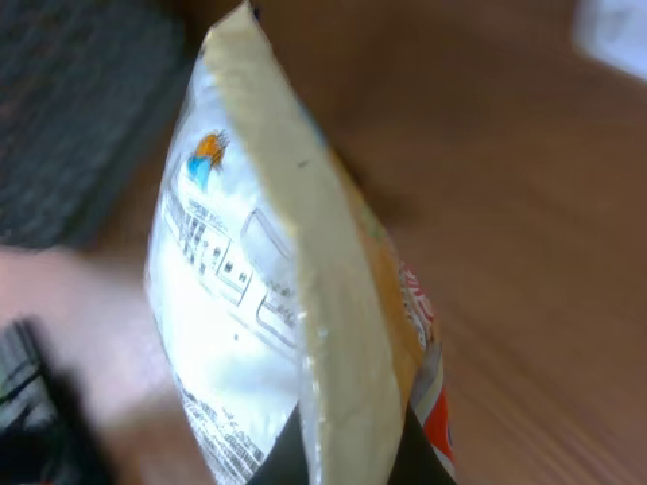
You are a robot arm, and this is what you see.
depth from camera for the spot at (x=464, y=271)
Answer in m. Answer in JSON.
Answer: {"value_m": 0.36}
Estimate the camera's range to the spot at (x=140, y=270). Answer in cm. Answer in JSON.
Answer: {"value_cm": 54}
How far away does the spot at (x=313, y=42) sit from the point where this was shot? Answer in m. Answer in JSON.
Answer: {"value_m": 0.52}
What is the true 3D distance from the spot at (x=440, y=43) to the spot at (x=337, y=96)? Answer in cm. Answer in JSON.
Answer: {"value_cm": 12}
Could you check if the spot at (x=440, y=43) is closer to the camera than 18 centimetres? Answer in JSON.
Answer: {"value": false}
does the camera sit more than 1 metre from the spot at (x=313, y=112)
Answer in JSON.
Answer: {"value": false}
